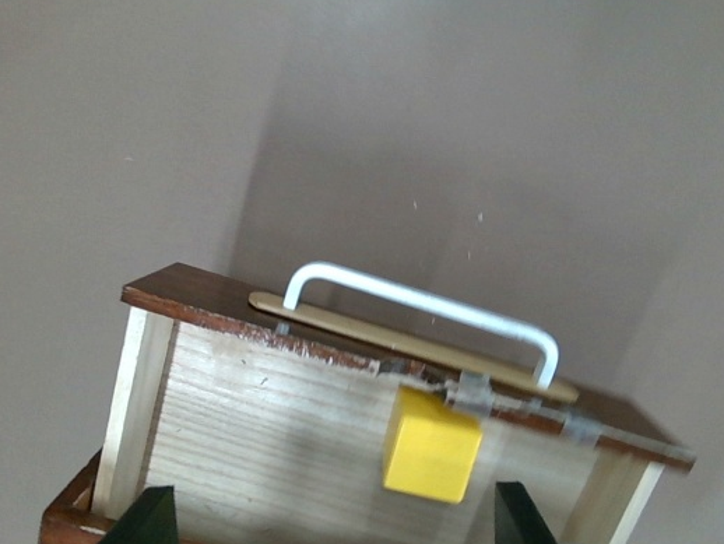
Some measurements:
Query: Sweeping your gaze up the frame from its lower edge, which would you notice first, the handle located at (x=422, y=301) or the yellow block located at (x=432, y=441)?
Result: the yellow block
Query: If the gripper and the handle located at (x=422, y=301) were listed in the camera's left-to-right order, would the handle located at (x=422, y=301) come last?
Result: yes
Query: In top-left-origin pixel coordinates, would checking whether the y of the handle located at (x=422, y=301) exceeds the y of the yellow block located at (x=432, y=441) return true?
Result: no
